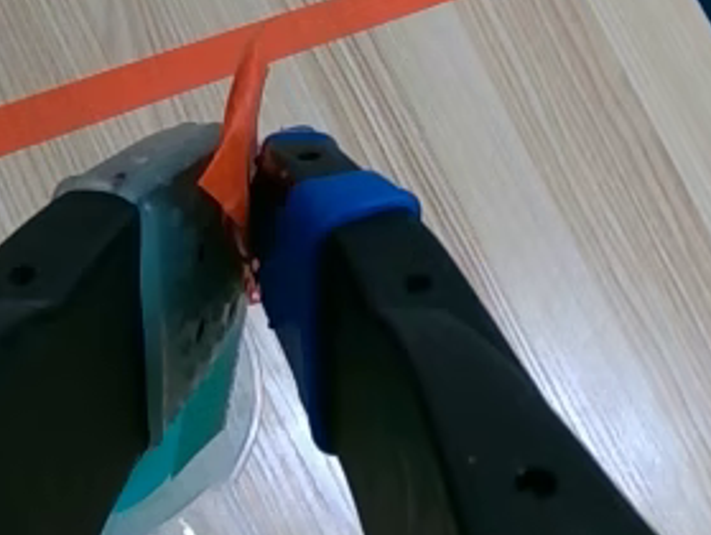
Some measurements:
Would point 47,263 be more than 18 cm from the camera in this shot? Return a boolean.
False

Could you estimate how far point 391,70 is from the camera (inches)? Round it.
19 in

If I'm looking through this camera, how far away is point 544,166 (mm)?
497 mm

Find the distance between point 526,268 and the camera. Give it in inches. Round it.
19 in

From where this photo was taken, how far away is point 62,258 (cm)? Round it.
9 cm

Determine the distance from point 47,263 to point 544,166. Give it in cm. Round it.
43 cm

